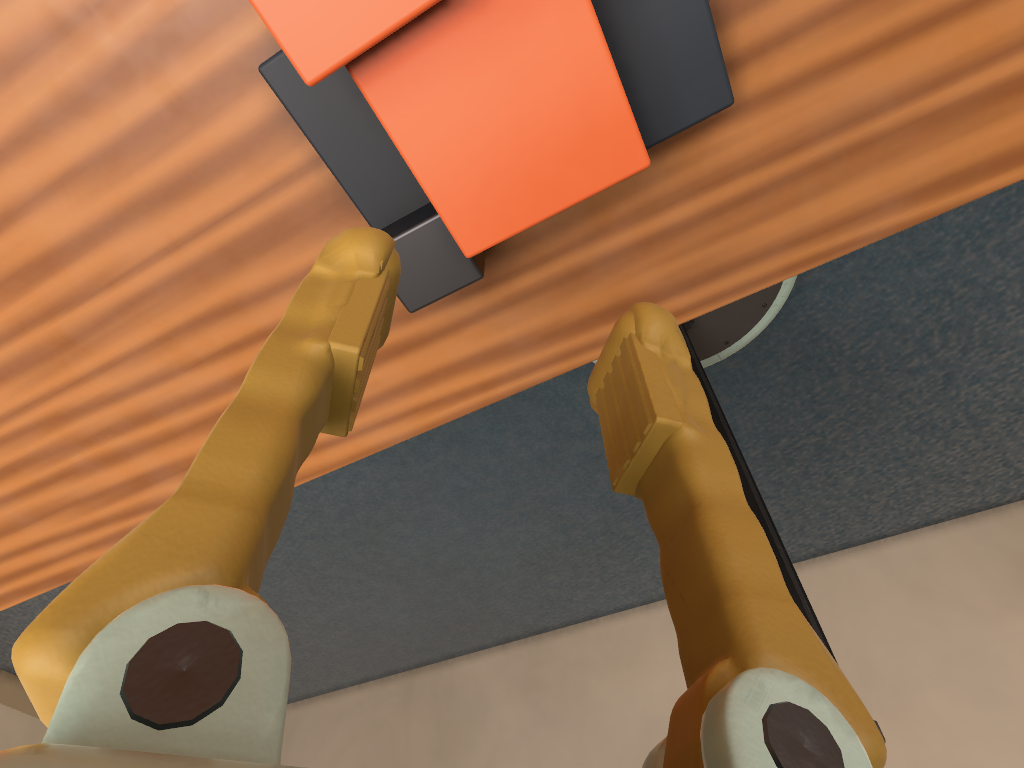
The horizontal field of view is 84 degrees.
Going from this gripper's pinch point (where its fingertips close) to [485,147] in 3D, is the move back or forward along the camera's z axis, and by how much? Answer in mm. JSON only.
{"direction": "forward", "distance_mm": 69}

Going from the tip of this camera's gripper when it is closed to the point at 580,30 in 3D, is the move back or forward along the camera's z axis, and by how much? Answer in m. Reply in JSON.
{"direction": "forward", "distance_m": 0.047}

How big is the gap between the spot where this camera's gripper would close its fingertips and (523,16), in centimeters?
11.2

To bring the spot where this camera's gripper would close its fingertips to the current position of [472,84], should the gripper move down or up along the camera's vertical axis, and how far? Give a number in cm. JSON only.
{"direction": "up", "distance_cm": 8.7}

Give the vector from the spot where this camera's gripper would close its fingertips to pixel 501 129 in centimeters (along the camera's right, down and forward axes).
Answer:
(-0.1, -7.6, 6.5)

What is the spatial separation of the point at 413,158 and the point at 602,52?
74mm

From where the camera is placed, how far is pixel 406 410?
344 millimetres

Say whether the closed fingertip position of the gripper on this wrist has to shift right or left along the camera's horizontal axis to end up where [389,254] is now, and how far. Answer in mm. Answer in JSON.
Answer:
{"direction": "left", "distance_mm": 23}

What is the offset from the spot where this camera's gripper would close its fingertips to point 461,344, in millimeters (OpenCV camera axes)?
(-26, -8, 179)

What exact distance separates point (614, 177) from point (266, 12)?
12.3cm

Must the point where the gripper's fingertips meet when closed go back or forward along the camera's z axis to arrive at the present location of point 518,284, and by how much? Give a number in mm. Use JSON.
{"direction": "forward", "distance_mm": 156}

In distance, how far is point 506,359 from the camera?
12.62 inches

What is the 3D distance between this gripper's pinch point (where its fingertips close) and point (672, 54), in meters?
0.150

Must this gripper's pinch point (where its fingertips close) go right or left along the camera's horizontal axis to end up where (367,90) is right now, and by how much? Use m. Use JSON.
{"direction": "left", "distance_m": 0.047}

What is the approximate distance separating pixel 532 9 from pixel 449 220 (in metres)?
0.075

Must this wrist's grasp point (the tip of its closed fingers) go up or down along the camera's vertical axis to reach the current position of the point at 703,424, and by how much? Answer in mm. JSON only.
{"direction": "down", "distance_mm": 22}

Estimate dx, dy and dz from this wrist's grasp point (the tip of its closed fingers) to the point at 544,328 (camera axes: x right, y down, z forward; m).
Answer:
(0.020, -0.016, 0.173)

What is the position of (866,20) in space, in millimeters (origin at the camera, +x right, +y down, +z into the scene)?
(139, -142, 221)

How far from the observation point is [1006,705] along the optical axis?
130.2 centimetres

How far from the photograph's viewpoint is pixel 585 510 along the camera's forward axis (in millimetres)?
1603
